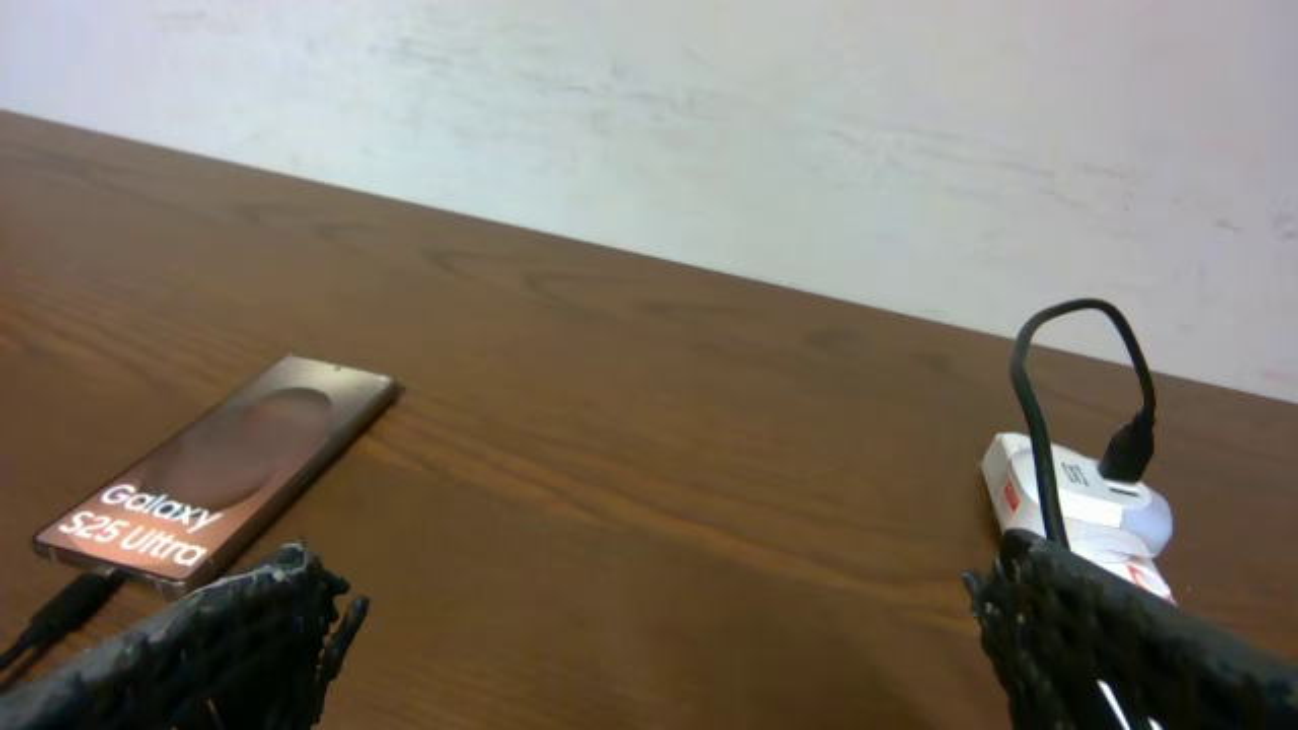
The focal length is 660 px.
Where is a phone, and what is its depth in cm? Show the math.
Location: (173, 518)
Edges: (106, 569), (377, 376)
Size in the image = √((377 - 106)² + (569 - 376)²) = 333 px
Physical size ≈ 15.7 cm
Depth = focal length × physical size / size in the image = 660 × 15.7 / 333 = 31.1 cm
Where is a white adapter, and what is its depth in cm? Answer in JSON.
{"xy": [1116, 509], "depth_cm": 29.4}
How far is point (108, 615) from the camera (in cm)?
25.3
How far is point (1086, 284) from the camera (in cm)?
53.3
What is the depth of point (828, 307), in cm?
55.3
